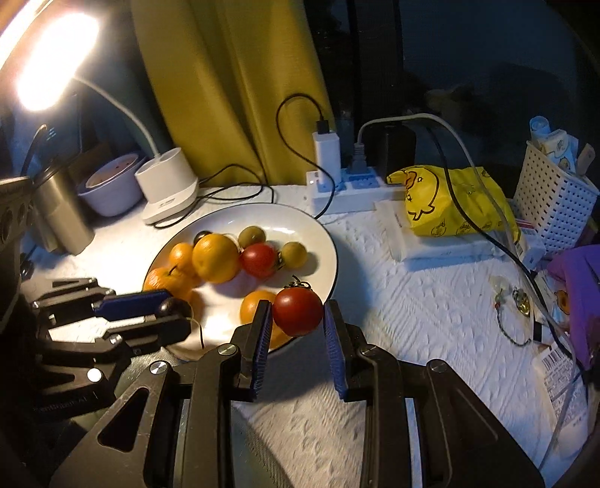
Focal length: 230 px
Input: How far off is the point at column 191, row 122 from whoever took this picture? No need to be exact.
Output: It's about 11 inches away.
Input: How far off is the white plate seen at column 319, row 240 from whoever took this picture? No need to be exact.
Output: It's about 8 inches away.
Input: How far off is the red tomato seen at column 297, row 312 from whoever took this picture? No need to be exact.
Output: It's about 5 inches away.
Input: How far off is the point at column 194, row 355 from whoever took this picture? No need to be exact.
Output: It's about 5 inches away.
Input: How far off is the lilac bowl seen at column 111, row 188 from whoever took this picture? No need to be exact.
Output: It's about 11 inches away.
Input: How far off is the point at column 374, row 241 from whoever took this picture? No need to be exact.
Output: It's about 9 inches away.
